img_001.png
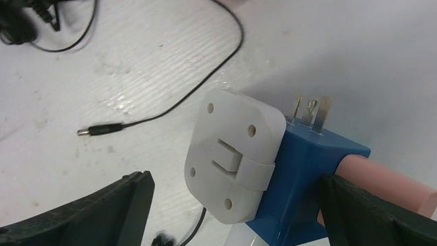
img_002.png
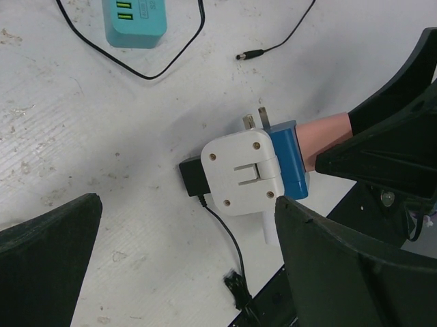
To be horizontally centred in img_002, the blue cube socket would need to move right.
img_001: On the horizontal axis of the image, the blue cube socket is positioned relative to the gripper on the right.
